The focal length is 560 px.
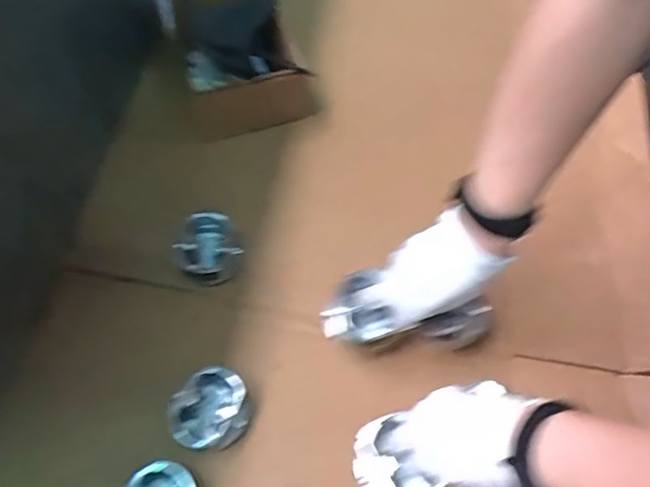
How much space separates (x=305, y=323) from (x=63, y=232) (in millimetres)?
295

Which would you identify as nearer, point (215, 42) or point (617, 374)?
point (617, 374)

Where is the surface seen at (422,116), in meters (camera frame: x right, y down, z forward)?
(0.154, -0.202, 0.902)

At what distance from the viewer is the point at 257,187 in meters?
0.78

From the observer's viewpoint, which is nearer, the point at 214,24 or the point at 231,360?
the point at 231,360

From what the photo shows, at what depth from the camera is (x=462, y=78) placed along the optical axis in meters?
0.91

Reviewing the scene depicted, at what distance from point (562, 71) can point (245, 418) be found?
1.380 feet

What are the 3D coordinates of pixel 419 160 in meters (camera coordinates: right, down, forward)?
(0.152, -0.134, 0.918)

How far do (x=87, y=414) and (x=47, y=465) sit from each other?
0.183 feet

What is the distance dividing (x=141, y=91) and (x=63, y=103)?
0.11 m

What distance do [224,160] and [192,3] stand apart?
0.654 ft

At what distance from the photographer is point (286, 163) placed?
0.80m

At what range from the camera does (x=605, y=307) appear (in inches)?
27.09

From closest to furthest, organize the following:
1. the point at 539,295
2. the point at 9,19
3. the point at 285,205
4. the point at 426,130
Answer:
the point at 9,19 → the point at 539,295 → the point at 285,205 → the point at 426,130

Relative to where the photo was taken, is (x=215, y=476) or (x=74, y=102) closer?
(x=215, y=476)

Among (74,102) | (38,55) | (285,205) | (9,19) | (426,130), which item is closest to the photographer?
(9,19)

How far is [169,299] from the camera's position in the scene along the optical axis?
0.63 meters

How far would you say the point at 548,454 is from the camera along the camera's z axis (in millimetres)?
361

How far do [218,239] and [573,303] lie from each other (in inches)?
16.96

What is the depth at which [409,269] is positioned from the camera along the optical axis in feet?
1.77

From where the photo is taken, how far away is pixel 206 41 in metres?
0.71

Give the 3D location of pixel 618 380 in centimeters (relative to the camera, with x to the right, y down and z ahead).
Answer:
(32.1, 15.1, 64.2)

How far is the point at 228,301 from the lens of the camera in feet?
2.13
